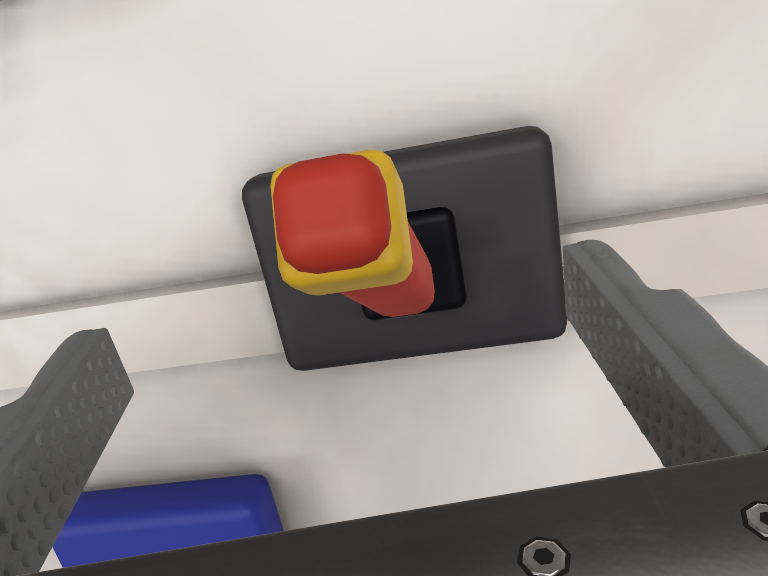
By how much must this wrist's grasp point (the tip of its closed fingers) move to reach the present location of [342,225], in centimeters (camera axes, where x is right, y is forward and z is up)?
(0.2, -2.3, 2.1)

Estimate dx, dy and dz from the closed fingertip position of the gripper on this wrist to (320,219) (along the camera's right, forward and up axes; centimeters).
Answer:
(-0.3, -2.2, 2.3)

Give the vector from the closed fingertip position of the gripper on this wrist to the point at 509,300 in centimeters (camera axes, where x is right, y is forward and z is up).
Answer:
(6.9, 13.1, 0.2)

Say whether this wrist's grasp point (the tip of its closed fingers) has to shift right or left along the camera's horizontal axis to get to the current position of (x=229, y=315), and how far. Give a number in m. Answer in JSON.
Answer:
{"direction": "left", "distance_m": 0.067}

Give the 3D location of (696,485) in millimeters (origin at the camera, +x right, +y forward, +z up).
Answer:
(31, 61, -20)

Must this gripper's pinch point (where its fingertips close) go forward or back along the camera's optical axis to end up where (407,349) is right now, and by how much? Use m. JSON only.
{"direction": "forward", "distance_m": 0.145}

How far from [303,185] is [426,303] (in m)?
0.112

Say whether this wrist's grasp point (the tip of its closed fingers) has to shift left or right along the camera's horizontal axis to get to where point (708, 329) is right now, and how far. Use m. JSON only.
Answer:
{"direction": "right", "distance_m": 0.066}

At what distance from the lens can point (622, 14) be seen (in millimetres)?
257

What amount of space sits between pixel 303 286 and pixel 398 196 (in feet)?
0.099

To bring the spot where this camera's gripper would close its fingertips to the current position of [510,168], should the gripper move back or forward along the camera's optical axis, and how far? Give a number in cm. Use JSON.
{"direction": "forward", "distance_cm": 10.8}

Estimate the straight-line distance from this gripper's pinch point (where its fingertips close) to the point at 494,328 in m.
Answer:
0.151

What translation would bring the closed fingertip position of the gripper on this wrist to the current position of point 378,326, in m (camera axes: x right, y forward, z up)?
(0.008, 0.141, -0.010)

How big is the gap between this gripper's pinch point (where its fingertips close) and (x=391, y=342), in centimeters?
14.6

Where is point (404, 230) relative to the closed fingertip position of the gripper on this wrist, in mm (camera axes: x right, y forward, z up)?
(16, -8, 22)

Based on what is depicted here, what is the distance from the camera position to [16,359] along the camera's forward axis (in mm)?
330

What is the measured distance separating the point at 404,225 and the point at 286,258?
0.097 ft

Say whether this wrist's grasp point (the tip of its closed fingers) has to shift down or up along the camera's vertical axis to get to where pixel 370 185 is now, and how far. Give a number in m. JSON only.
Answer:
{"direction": "up", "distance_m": 0.030}

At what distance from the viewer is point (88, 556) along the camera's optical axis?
35.3 cm

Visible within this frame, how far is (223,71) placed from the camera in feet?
0.917
